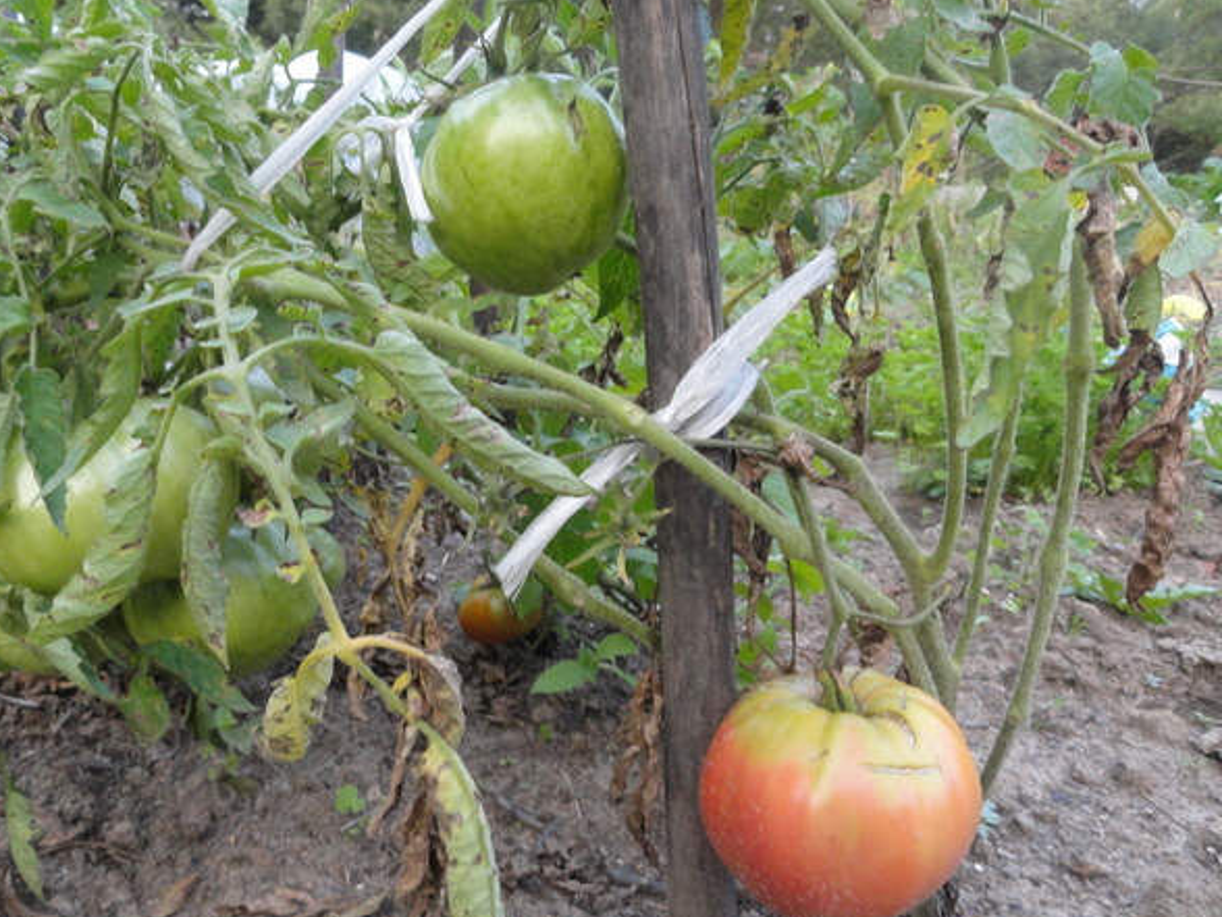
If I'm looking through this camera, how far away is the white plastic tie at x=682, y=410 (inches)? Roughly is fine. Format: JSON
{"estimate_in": 17}
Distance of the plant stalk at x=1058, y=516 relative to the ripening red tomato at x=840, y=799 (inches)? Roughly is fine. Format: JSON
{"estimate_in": 6}
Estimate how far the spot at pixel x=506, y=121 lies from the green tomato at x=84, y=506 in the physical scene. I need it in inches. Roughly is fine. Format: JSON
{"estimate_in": 8}
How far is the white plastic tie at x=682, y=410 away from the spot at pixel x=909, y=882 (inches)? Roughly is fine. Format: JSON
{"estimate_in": 7}
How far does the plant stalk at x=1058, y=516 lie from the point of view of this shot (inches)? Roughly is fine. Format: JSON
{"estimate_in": 19}
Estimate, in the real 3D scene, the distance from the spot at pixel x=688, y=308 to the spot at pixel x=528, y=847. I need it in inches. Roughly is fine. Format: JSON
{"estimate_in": 12}
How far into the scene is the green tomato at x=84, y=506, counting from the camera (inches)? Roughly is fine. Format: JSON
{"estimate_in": 17}
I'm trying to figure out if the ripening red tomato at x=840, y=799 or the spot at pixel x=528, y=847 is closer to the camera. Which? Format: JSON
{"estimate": "ripening red tomato at x=840, y=799"}
